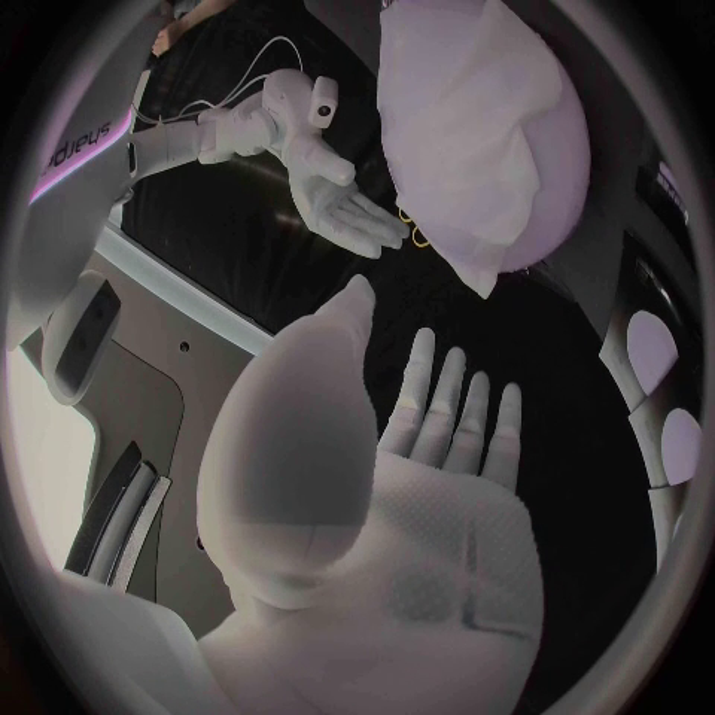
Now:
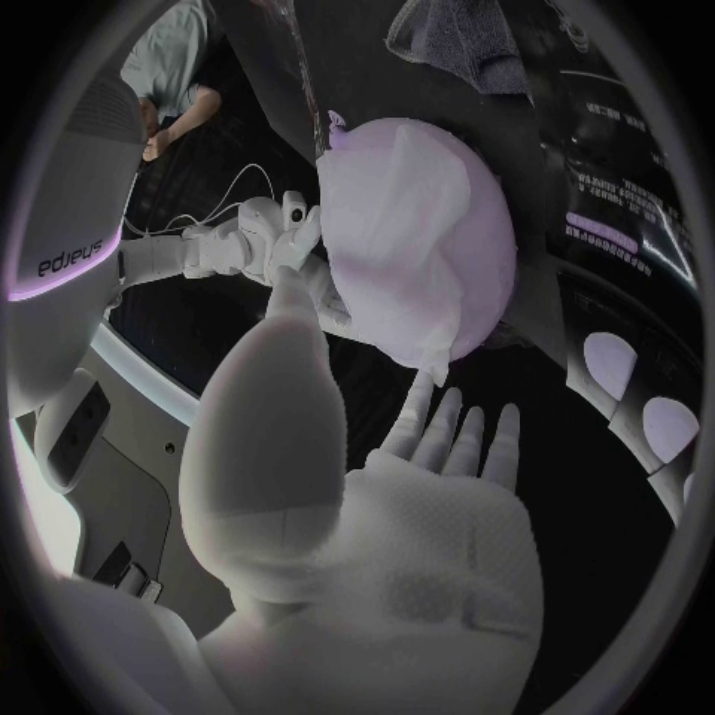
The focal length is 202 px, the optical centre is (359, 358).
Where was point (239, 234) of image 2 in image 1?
[263, 112]
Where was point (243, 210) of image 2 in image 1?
[269, 87]
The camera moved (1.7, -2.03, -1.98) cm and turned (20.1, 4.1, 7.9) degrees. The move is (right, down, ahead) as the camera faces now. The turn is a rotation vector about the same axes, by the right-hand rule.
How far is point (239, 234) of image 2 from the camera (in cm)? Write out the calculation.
In image 1: (263, 112)
Lens distortion: too large to triangulate
Estimated depth ~ 27.9 cm
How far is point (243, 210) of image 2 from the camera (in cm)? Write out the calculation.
In image 1: (269, 87)
Lens distortion: too large to triangulate
Estimated depth ~ 26.5 cm
